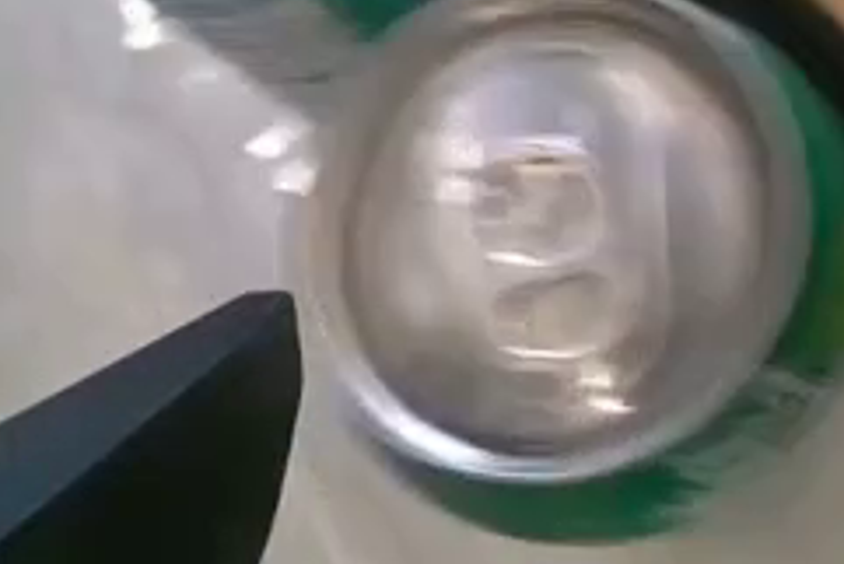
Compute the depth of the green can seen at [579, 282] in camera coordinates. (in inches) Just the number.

4.5

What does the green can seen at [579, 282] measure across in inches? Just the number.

2.4

